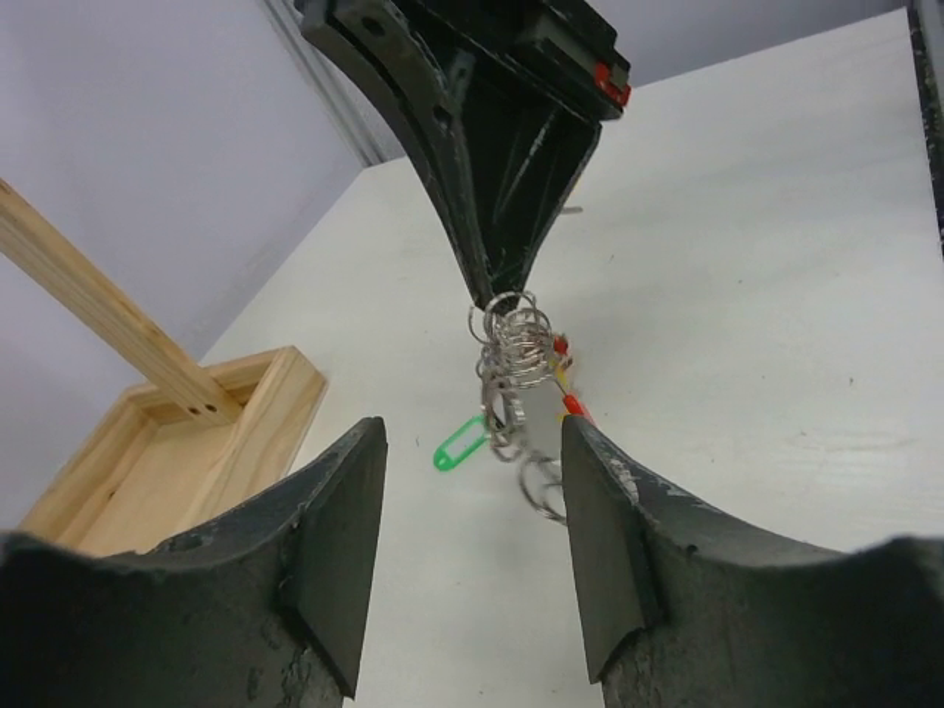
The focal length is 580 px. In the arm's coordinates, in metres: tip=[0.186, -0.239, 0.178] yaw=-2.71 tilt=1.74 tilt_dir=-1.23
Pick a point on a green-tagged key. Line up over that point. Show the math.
Green-tagged key: at (469, 435)
Where the gripper would land: (655, 662)
Offset right in the picture ≈ -0.088 m
Offset up in the picture ≈ 0.161 m
Picture right, in the arm's axes = (cos(yaw), sin(yaw)) = (cos(-2.71), sin(-2.71)) = (-0.908, -0.418)
Picture up, in the arm's axes = (-sin(yaw), cos(yaw)) = (0.418, -0.908)
Move = offset right · picture right + offset up · picture up = -0.088 · (-0.908, -0.418) + 0.161 · (0.418, -0.908) = (0.147, -0.109) m
New position = tip + move = (0.186, -0.239) + (0.147, -0.109) = (0.333, -0.348) m
Distance to move = √(0.147² + (-0.109)²) = 0.183 m
Lined up before moving (within 0.02 m)? 0.183 ≥ 0.02, so no
